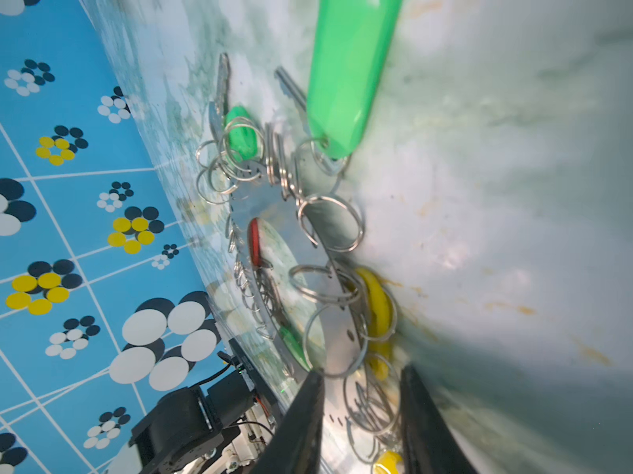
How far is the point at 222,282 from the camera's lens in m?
0.399

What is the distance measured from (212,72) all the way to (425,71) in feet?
0.422

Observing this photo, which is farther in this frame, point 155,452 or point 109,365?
point 109,365

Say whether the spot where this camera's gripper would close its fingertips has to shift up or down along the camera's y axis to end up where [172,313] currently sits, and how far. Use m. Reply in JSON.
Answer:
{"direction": "down", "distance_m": 0.123}

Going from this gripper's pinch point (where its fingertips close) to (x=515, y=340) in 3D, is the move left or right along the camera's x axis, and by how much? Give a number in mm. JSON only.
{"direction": "right", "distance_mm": 28}

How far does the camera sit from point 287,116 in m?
0.099

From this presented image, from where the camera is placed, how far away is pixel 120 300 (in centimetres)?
65.6

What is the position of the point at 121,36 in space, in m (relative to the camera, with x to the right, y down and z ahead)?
(-0.207, -0.205, 0.327)

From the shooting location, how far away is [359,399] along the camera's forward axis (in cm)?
10.9

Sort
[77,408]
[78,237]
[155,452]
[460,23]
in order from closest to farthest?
[460,23]
[155,452]
[78,237]
[77,408]

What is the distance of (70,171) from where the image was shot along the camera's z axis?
587 mm

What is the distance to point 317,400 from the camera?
84 mm

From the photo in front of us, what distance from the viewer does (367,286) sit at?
0.087m

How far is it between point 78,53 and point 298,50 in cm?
69.6

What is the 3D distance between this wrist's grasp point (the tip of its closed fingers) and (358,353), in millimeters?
9

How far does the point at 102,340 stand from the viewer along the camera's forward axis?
0.653 metres

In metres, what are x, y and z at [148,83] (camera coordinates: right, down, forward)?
(-0.165, -0.146, 0.299)

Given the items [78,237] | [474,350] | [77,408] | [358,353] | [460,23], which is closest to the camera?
[460,23]

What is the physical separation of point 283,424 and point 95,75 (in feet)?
2.397

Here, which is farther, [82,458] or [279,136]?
[82,458]

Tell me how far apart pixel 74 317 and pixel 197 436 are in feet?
1.325

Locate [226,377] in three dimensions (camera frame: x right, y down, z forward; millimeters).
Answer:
(-138, 211, 467)

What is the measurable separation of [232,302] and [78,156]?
0.445 m

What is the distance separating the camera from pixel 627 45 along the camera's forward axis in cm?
2.6

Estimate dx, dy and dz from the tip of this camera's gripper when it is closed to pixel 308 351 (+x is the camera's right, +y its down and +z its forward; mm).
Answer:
(-19, 18, 74)

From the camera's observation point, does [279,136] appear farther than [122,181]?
No

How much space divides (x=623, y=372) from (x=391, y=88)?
0.222ft
